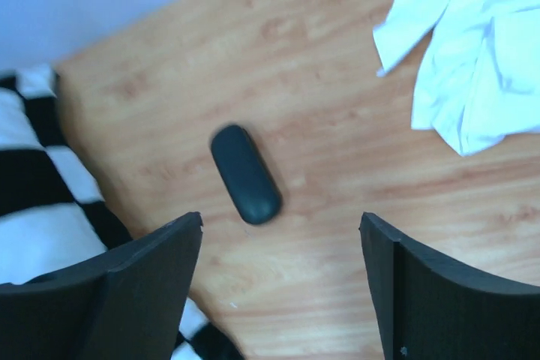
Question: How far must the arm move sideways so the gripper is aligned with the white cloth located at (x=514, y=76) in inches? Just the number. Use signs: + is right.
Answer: 8.9

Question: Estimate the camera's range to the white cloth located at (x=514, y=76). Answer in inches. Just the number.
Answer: 12.4

